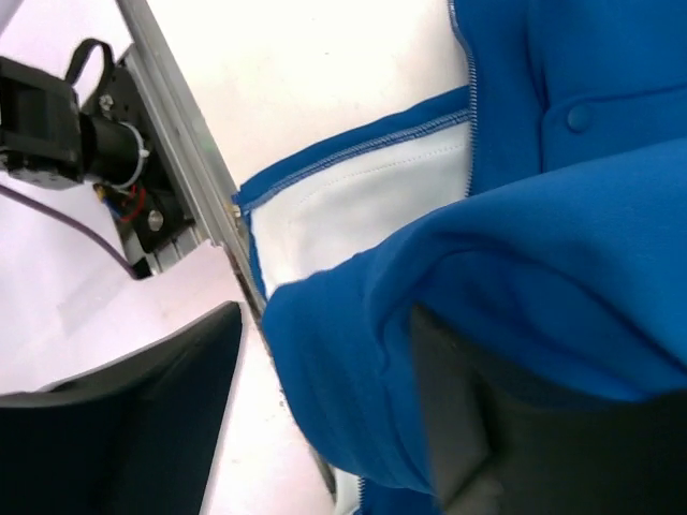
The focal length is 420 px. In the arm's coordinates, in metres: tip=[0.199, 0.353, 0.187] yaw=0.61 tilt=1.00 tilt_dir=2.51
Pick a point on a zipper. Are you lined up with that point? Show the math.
Zipper: pixel (473, 140)
Where the gripper would land, going straight down: (439, 296)
Offset right in the image ≈ 0.031 m
Offset up in the image ≈ 0.094 m
Image right, in the arm's axes = (cos(yaw), sin(yaw)) = (cos(0.61), sin(0.61)) = (0.820, 0.573)
Image up, in the arm's axes = (-sin(yaw), cos(yaw)) = (-0.573, 0.820)
Move = offset right * image right + offset up * image up = 0.031 * (0.820, 0.573) + 0.094 * (-0.573, 0.820) = (-0.028, 0.095) m
Goal = tip + move = (0.199, 0.353) + (-0.028, 0.095) = (0.171, 0.448) m
Distance to move = sqrt((-0.028)^2 + 0.095^2) = 0.099 m
Lined up (within 0.02 m)? 0.099 >= 0.02, so no
